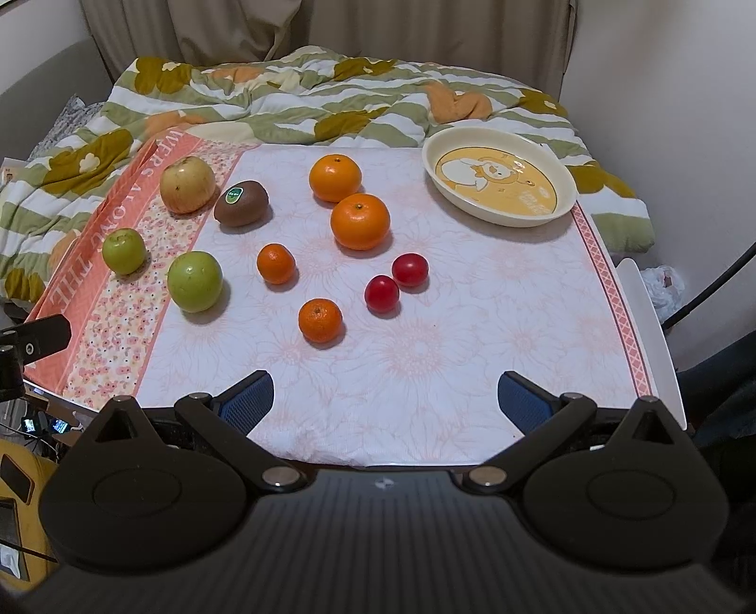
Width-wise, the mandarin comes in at 3.6 cm.
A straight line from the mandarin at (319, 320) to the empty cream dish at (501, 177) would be 31.7 cm long.
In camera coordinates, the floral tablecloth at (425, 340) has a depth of 30.1 cm.
